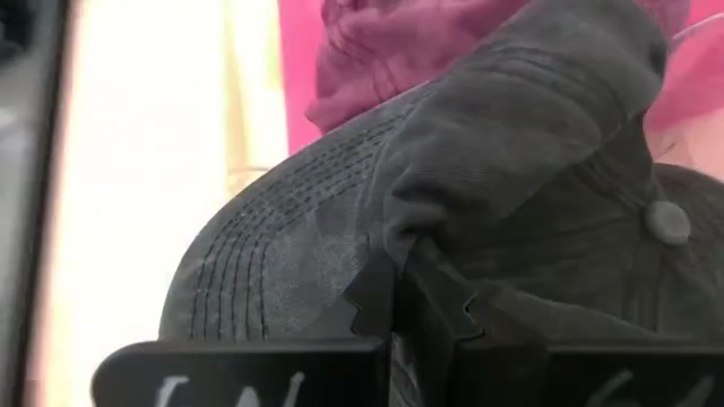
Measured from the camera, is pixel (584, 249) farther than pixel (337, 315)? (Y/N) Y
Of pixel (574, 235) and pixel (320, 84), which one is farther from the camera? pixel (320, 84)
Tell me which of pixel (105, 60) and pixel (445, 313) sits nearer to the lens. pixel (445, 313)
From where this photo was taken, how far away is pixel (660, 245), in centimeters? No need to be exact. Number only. 14
